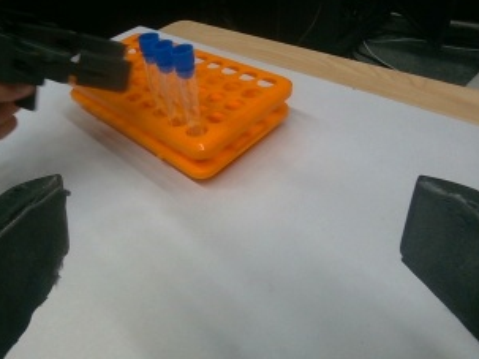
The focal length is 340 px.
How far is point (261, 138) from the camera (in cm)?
33.2
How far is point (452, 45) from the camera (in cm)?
163.2
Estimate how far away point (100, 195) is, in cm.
30.5
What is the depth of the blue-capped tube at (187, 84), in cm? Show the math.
Actual size ≈ 6.8 cm
Edges: (182, 45), (194, 134)
Size in the image = √((194 - 182)² + (134 - 45)²) = 90 px
Depth = focal length × actual size / size in the image = 340 × 6.8 / 90 = 25.7 cm
